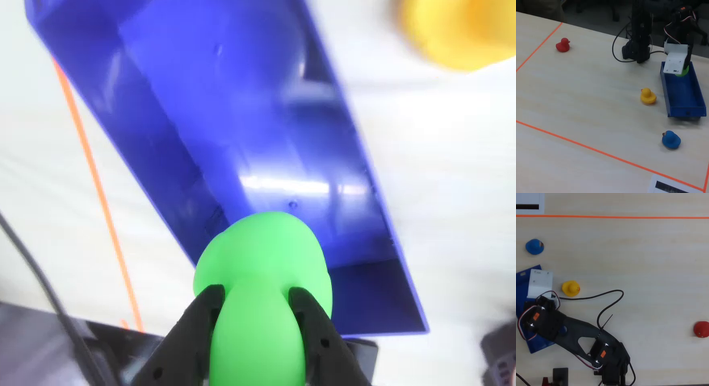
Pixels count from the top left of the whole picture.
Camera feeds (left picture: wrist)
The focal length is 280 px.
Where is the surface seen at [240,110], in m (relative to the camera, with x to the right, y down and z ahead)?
(-0.013, -0.062, 0.214)

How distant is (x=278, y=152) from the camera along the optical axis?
0.221 metres

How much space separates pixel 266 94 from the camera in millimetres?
208

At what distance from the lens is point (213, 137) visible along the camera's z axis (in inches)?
8.86

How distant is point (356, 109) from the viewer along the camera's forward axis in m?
0.198

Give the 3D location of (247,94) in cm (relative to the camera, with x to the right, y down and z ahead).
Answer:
(-0.7, -7.2, 21.0)

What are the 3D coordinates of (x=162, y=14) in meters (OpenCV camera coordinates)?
(-0.068, -0.126, 0.203)

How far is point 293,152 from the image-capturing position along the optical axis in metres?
0.219

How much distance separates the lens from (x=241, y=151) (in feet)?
0.741

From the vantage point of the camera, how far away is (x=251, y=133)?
21.9 centimetres

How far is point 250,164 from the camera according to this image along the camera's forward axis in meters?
0.228

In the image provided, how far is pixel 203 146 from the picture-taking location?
0.230m
